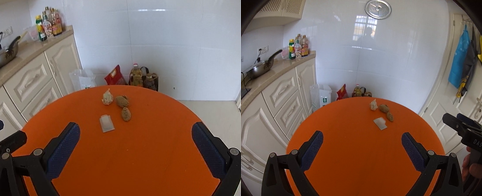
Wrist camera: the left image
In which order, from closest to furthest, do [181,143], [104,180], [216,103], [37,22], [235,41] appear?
[104,180] < [181,143] < [235,41] < [37,22] < [216,103]

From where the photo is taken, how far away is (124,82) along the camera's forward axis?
132.6 centimetres

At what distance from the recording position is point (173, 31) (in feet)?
3.034

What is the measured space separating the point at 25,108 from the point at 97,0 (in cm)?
98.8

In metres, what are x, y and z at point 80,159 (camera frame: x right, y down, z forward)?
(-0.094, 0.143, 0.281)

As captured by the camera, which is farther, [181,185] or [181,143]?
[181,143]

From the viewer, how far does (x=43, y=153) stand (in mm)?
73

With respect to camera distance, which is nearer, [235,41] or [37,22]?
[235,41]

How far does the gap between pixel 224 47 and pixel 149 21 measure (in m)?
0.703

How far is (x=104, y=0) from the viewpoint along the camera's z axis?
883 mm

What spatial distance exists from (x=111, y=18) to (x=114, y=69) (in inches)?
17.94

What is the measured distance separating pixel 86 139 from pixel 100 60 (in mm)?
1056

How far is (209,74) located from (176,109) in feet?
3.347

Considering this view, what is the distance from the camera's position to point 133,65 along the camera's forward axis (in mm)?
1216

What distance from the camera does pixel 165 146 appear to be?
0.279 m

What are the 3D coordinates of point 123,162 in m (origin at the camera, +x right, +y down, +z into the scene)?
(0.004, 0.138, 0.267)

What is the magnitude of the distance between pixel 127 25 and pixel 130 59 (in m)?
0.310

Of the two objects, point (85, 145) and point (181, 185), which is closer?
point (181, 185)

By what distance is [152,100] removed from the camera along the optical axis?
15.59 inches

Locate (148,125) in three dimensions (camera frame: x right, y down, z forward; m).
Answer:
(0.070, 0.069, 0.334)

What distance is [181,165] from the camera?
9.32 inches

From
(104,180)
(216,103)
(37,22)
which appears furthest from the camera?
(216,103)

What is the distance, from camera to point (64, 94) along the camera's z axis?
114.6cm
